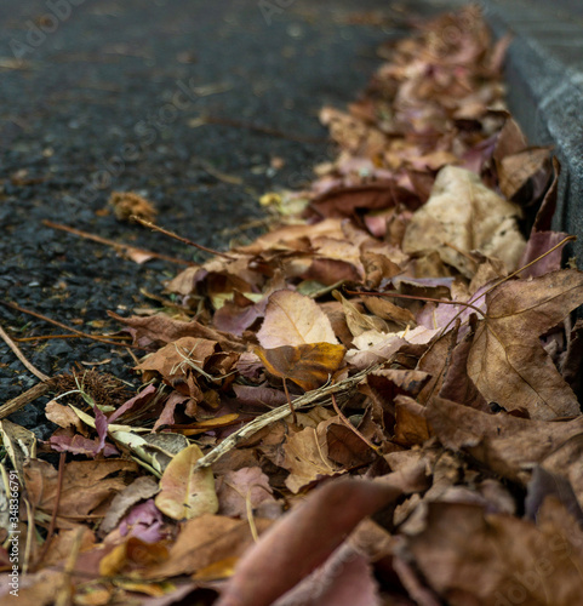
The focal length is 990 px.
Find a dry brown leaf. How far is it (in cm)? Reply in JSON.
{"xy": [206, 544], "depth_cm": 49.9}
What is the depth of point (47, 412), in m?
0.599
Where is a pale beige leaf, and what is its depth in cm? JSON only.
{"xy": [466, 222], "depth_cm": 76.4}
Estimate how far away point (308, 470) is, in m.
0.563
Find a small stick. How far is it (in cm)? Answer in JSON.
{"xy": [278, 416], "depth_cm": 58.6}
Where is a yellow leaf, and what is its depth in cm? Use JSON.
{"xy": [303, 362], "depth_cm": 59.9}
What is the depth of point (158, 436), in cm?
58.3
